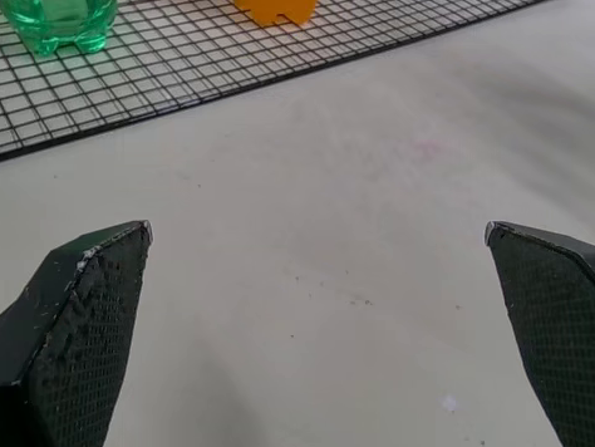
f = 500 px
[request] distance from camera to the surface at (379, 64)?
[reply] 31.1 cm or so.
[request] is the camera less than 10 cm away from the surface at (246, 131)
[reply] No.
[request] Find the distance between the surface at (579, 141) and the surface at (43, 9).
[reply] 30.2 cm or so.
